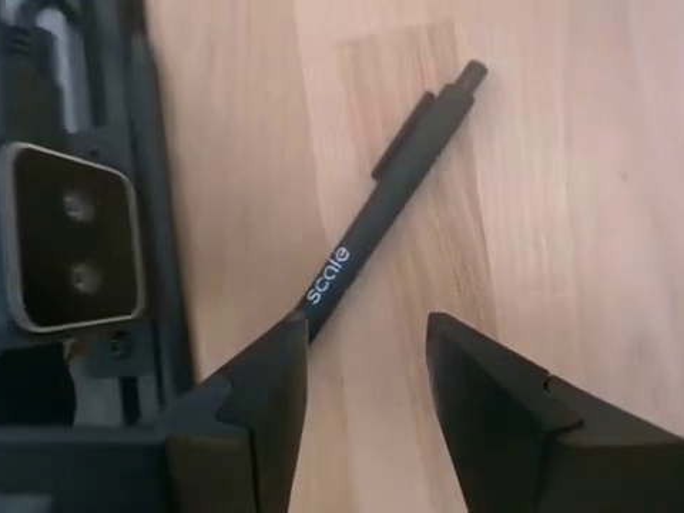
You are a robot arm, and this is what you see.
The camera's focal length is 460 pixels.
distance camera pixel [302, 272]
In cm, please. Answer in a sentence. In this image, the depth of pixel [302, 272] is roughly 14.1 cm.
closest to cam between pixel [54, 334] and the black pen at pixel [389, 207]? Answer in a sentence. Comparing pixel [54, 334] and the black pen at pixel [389, 207], the smaller distance from the camera belongs to pixel [54, 334].
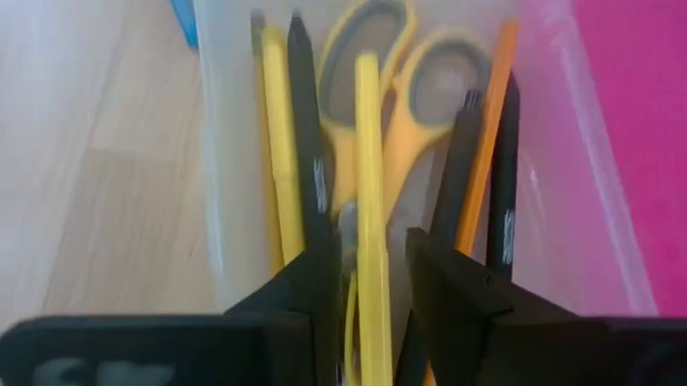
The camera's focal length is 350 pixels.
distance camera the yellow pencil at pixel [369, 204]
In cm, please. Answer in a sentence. In this image, the depth of the yellow pencil at pixel [369, 204] is roughly 13.0 cm.
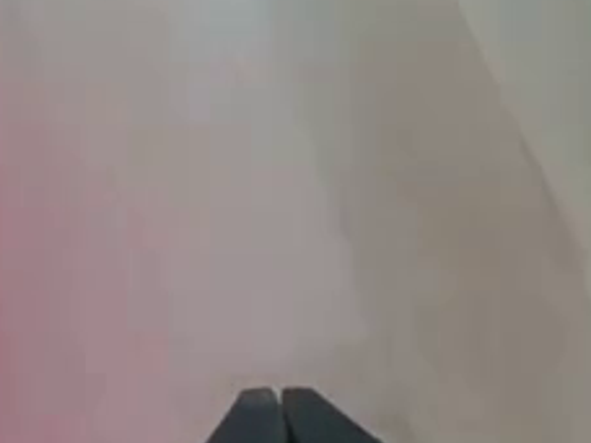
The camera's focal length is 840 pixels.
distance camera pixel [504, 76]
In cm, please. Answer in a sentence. In this image, the depth of pixel [504, 76] is roughly 22.4 cm.
